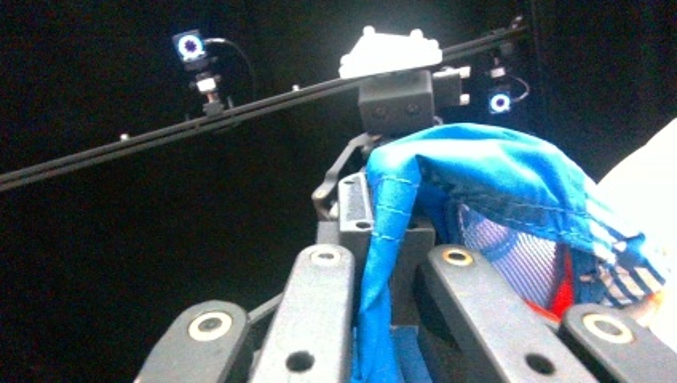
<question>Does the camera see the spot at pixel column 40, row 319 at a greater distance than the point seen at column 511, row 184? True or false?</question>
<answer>True</answer>
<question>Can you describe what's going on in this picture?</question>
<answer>Grey gripper fingers reach in from the bottom of the view, with a piece of bright blue fabric draped at the gripper and hanging down between them. Behind it, a dark rail runs across a black backdrop, with two cameras with glowing rings mounted nearby. More of the cloth, with mesh, red and blue-and-white areas, is visible on the right beside something bright white.</answer>
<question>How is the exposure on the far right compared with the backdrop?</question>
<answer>Overexposed on the right, very dark backdrop</answer>
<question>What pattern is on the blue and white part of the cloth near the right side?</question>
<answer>Striped</answer>
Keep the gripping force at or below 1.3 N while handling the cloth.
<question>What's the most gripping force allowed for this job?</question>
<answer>1.3 N</answer>
